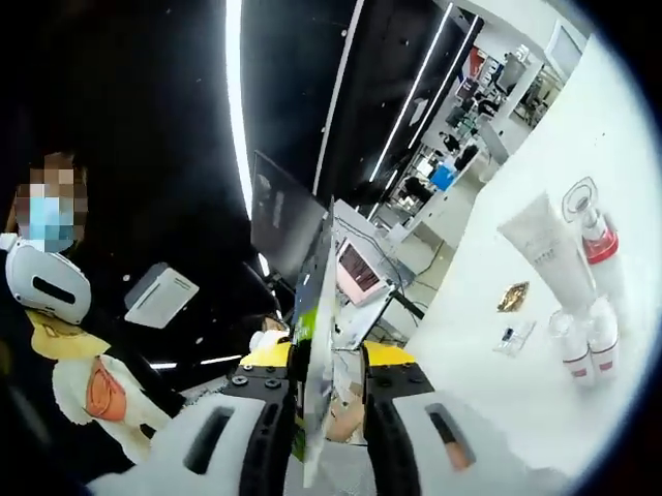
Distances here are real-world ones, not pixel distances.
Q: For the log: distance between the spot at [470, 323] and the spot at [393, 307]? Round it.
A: The spot at [470, 323] and the spot at [393, 307] are 6 feet apart.
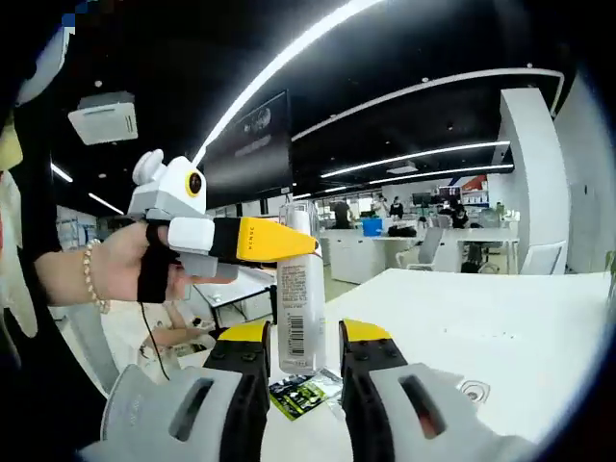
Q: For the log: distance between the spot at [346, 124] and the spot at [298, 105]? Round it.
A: The spot at [346, 124] and the spot at [298, 105] are 3 feet apart.
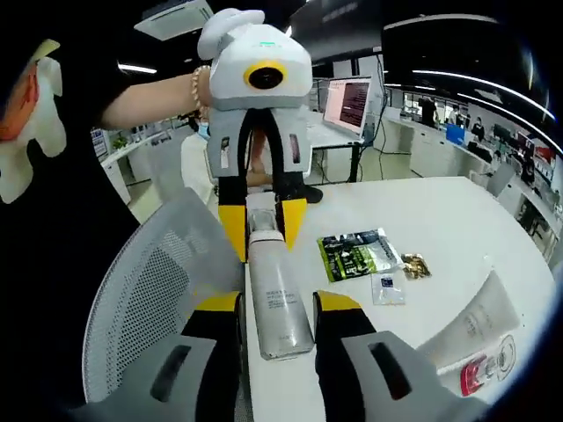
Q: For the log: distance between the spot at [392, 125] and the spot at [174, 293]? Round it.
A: The spot at [392, 125] and the spot at [174, 293] are 13 feet apart.
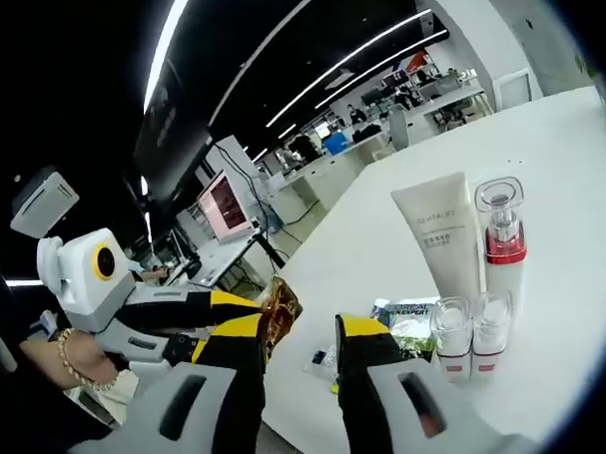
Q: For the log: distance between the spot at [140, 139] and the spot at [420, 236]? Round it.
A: The spot at [140, 139] and the spot at [420, 236] are 4 feet apart.
